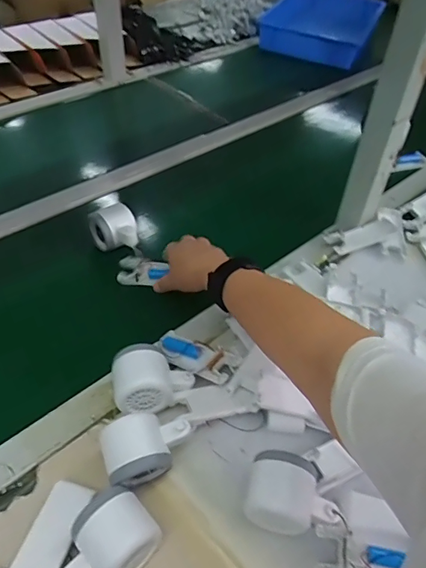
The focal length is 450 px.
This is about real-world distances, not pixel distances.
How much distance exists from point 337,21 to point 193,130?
0.61 m

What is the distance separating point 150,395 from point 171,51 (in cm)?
91.7

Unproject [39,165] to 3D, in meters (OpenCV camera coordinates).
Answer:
(-0.337, -0.230, 0.880)

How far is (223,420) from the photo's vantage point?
1.581 feet

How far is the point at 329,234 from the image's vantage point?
68.2 cm

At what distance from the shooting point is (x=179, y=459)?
457mm

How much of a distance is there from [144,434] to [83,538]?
0.308 feet

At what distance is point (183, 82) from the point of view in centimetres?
107.1

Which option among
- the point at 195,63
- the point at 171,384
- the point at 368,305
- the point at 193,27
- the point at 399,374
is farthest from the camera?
the point at 193,27

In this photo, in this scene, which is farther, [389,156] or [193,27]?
[193,27]

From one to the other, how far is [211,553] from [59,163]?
0.75 meters

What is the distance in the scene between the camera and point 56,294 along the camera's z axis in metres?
0.64

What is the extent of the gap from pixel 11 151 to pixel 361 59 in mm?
776

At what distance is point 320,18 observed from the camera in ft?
4.13

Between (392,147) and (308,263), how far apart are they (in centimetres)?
18.4

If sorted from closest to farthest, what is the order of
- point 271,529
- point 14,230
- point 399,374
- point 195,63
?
point 399,374, point 271,529, point 14,230, point 195,63

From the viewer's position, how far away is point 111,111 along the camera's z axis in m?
0.98

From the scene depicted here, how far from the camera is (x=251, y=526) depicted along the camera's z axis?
0.41 metres

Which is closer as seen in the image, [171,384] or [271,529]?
[271,529]

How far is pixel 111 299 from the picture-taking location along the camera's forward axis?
63.6cm

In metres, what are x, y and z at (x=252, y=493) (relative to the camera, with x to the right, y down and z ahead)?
(0.035, 0.186, 0.403)

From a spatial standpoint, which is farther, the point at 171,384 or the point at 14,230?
the point at 14,230

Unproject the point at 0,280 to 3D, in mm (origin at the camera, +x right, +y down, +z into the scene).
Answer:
(-293, -5, 628)
